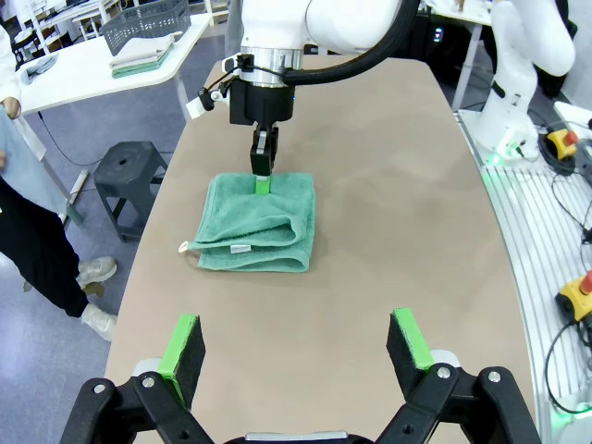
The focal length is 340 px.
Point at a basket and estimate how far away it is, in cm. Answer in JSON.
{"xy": [163, 18], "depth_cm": 91.0}
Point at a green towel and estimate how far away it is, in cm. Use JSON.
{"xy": [270, 227], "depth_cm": 50.1}
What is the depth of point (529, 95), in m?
0.64
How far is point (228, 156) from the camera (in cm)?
62.0
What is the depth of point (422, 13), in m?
1.46
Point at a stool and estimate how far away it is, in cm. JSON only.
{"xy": [124, 175], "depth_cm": 129.9}
